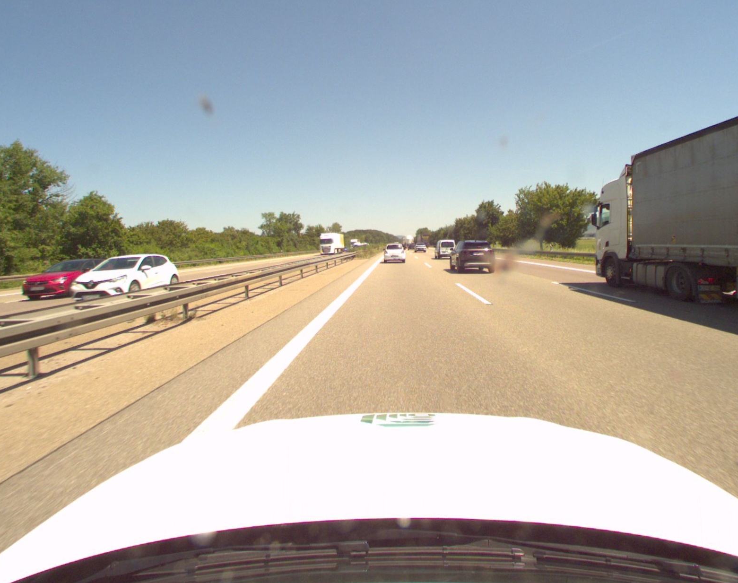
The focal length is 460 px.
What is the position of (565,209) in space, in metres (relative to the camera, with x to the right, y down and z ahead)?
(21.66, -8.83, 48.33)

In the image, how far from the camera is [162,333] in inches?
329

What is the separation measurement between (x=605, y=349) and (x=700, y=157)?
275 inches

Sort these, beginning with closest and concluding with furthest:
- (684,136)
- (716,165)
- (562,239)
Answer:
(716,165) → (684,136) → (562,239)

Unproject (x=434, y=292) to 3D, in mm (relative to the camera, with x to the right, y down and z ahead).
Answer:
(2099, -6, 14282)

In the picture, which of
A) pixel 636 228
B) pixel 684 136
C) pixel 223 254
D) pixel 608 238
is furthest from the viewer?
pixel 223 254

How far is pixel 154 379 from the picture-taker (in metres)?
5.57

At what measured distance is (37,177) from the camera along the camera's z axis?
47.6 m

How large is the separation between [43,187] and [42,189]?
3.90ft

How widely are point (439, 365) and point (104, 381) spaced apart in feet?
12.8

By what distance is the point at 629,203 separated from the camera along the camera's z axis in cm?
1362

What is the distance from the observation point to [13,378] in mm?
5859

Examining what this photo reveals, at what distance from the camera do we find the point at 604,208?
48.0 ft

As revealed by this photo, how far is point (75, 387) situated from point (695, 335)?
8653 mm

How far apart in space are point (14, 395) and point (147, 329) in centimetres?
387

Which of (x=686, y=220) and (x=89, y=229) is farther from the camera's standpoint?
(x=89, y=229)

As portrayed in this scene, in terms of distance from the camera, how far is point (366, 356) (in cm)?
646

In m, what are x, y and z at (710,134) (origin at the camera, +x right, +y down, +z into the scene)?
(7.81, -3.52, 9.72)

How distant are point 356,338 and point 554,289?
9310 mm

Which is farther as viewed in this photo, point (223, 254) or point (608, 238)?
point (223, 254)

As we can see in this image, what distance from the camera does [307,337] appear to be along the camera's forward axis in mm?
7720

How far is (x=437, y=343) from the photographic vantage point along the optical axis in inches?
275

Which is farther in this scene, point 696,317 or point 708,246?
point 708,246
